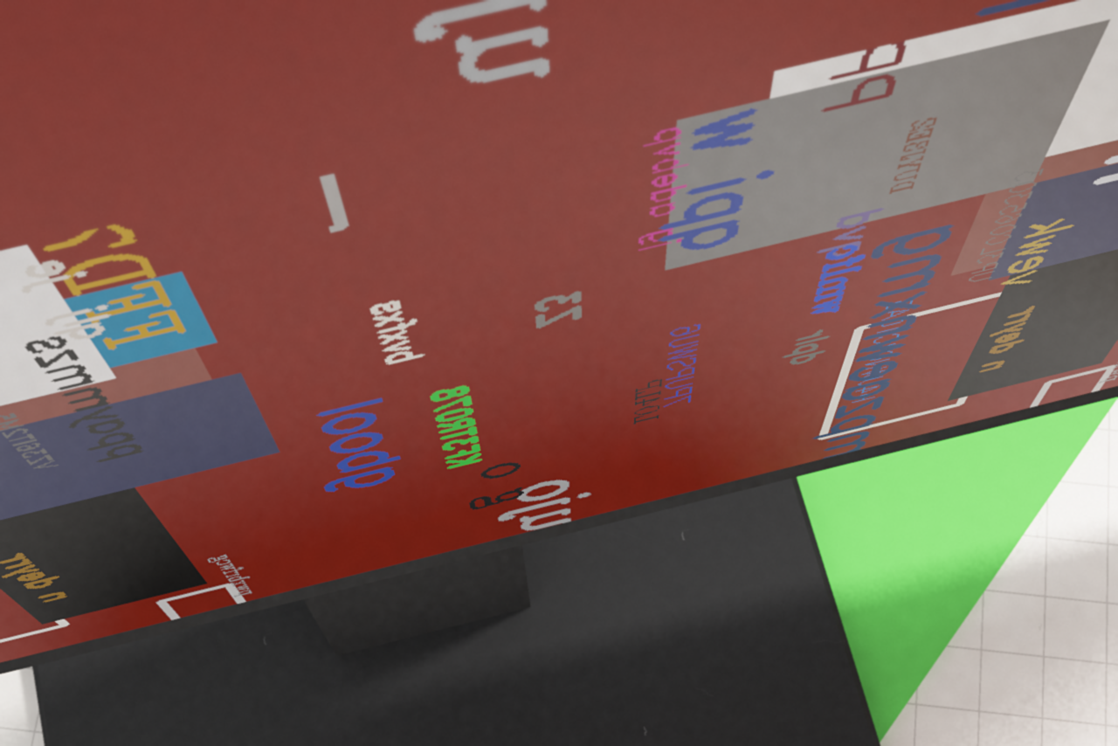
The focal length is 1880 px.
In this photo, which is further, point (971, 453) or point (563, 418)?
point (971, 453)

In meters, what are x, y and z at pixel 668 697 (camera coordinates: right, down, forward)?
(0.030, 0.088, 0.512)

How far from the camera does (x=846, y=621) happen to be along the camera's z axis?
1.734ft

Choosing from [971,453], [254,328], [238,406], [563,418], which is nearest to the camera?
[254,328]

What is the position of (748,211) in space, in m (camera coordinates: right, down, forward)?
(0.029, -0.025, 0.289)

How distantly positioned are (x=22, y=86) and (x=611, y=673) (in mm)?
334

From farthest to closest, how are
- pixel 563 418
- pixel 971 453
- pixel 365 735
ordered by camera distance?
pixel 971 453, pixel 365 735, pixel 563 418

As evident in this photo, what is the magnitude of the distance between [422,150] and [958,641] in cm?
32.7

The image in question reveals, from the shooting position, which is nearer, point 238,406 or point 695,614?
point 238,406

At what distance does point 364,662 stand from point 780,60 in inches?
12.07

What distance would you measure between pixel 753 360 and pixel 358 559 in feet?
0.345

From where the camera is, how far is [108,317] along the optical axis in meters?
0.268

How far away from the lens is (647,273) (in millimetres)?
302

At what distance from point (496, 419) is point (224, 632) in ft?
0.663

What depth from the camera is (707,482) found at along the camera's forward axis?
1.370 feet

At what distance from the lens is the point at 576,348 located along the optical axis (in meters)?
0.324

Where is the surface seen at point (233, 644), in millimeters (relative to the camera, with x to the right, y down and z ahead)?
(-90, 75, 519)

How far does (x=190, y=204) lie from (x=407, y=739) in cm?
29.2

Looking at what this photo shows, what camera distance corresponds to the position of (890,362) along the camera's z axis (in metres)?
0.373

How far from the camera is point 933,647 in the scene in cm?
52.5

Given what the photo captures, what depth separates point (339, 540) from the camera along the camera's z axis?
390mm

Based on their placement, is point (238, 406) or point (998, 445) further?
point (998, 445)

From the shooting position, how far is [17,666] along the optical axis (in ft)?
1.371
